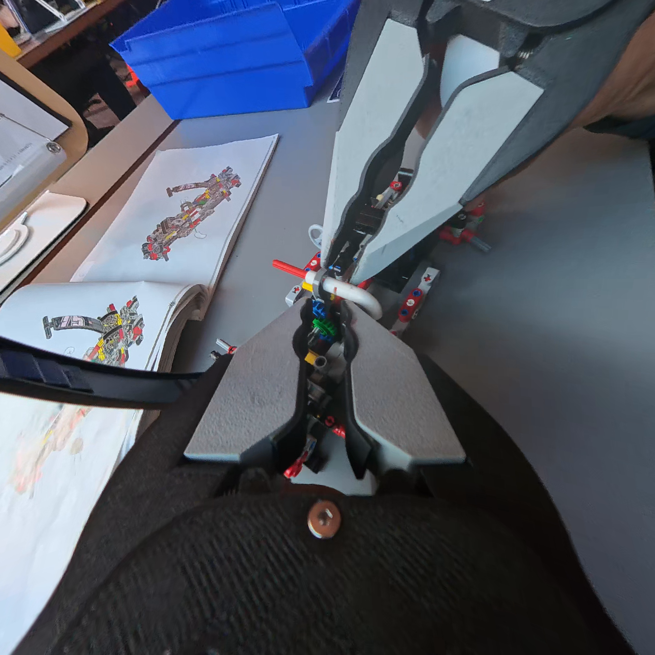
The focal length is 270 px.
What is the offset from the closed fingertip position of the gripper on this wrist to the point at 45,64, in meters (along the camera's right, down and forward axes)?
(-1.218, -1.122, 1.035)

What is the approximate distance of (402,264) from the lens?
18.8 centimetres

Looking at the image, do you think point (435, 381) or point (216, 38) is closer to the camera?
point (435, 381)

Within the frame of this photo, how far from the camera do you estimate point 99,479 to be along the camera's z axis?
17.4 cm

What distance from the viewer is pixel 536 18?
0.285 feet

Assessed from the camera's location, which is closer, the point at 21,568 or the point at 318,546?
the point at 318,546

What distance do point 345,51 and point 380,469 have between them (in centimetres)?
55.7

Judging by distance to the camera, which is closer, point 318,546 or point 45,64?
point 318,546

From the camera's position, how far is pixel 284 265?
192mm

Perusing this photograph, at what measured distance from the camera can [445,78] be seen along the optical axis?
121mm

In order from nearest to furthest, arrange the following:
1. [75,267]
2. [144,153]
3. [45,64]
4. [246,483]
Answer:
[246,483], [75,267], [144,153], [45,64]

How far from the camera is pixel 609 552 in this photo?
4.68 inches

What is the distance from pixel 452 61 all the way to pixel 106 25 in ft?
7.003

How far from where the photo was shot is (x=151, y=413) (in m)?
0.195

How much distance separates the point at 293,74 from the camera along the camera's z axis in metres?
0.340

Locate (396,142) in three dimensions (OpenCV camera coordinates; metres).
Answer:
(0.031, -0.084, 0.124)

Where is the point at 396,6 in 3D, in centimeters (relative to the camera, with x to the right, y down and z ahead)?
(2.6, -12.2, 10.5)

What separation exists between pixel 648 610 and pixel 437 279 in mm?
178

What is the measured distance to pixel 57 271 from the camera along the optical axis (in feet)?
1.088

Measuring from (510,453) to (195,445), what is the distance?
0.246 feet

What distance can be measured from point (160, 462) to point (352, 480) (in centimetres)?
12.0

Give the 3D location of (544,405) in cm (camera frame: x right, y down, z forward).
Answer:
(11.9, 4.2, 15.0)

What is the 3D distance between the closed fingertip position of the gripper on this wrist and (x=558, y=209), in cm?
19.4

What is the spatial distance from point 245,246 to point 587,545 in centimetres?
30.2

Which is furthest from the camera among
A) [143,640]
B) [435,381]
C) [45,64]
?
[45,64]

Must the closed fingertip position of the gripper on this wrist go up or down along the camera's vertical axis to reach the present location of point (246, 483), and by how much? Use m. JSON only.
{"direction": "down", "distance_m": 0.048}

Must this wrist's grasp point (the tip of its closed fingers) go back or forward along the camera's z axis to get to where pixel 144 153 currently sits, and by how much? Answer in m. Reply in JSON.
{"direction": "forward", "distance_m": 0.283}
